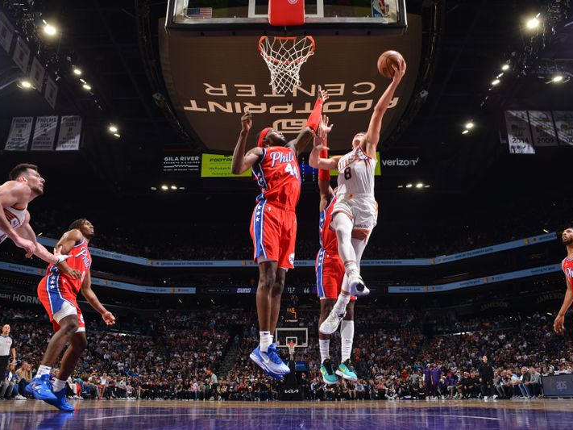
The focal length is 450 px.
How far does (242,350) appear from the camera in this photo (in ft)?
89.6

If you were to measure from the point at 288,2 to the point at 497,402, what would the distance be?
30.1 feet

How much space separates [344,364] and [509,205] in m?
31.0

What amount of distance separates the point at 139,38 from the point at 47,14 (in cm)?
548

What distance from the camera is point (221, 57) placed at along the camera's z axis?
11.6 m

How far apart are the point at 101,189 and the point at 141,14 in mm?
20267

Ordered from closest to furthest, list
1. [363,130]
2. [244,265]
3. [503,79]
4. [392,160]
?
1. [363,130]
2. [503,79]
3. [392,160]
4. [244,265]

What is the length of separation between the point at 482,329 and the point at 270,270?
1041 inches

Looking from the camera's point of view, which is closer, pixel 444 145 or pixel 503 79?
pixel 503 79

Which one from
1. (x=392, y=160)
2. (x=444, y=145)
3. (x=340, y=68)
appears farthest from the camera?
(x=444, y=145)

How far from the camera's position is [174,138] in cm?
2408

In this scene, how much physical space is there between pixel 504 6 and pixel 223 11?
11475mm

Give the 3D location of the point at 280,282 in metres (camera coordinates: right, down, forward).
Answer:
(-0.07, 0.72, 4.76)

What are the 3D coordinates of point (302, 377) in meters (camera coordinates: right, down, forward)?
(0.78, 7.93, 21.90)

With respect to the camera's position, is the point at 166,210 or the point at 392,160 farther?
the point at 166,210

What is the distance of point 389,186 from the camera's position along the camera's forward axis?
76.1 feet

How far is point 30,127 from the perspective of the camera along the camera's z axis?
19.5 metres

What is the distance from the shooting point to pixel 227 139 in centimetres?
1495

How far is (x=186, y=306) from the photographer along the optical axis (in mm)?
33963

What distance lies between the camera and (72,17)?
15.4m

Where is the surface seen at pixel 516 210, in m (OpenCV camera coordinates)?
(16.25, -0.34, 32.02)

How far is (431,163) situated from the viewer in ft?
68.3

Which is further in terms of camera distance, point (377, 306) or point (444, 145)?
point (377, 306)
